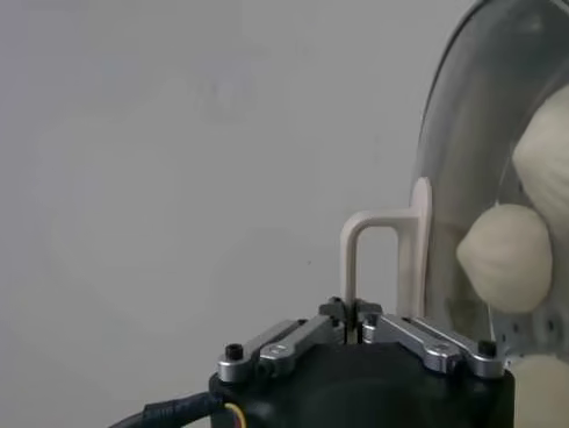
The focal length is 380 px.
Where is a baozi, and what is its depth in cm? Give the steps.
Pixel: (506, 257)
Endpoints: (475, 221), (546, 293)
Span in the image = √((546 - 475)² + (293 - 221)²) = 101 px
Real span ≈ 6.8 cm
Depth = focal length · real span / span in the image = 380 · 6.8 / 101 = 25.6 cm
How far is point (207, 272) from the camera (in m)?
0.53
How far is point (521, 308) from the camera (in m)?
0.27
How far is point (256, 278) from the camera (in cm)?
53.4
